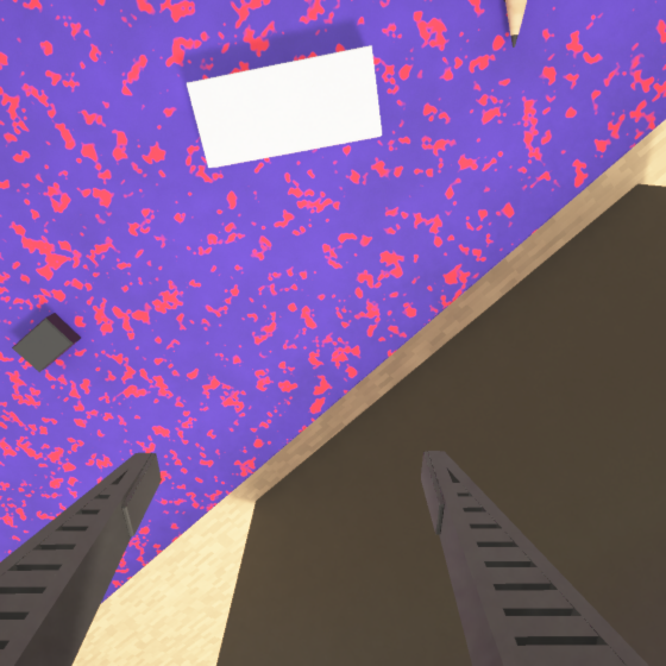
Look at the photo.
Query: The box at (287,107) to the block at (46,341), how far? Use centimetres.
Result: About 26.3 centimetres
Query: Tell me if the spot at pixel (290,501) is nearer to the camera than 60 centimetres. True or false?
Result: False
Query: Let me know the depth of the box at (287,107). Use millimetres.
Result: About 275 millimetres
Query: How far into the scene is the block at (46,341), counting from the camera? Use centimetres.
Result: About 34.9 centimetres
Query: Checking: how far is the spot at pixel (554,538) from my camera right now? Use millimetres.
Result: About 499 millimetres
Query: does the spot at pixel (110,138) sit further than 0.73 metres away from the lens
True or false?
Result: False
